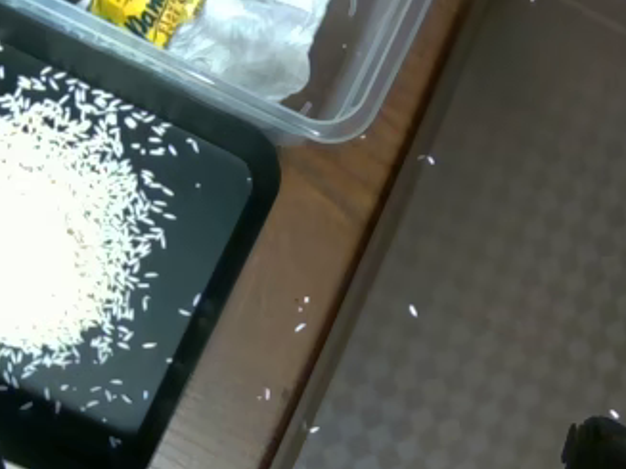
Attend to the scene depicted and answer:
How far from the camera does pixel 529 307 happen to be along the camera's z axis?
36.2 centimetres

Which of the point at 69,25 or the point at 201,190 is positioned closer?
the point at 69,25

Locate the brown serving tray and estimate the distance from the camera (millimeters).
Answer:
[621, 234], 373 millimeters

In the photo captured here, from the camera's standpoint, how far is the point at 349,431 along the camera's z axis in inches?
13.49

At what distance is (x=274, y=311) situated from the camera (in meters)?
0.339

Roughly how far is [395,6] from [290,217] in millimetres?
122

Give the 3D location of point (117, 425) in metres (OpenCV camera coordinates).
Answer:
(-0.103, 0.101, 0.321)

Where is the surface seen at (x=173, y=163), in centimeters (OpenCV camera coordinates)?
(-7.5, -3.8, 32.7)

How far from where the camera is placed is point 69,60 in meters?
0.314

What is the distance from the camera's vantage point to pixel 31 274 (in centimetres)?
31.4

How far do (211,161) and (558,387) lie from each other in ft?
0.770

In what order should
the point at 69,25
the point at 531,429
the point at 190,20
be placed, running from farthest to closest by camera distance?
the point at 531,429, the point at 190,20, the point at 69,25

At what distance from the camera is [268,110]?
243mm

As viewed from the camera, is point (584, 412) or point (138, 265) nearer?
point (138, 265)

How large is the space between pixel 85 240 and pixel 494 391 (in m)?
0.241

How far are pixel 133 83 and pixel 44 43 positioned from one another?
49mm

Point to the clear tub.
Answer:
(391, 4)

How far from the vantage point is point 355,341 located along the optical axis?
0.344 meters

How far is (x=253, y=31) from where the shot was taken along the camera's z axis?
316 mm
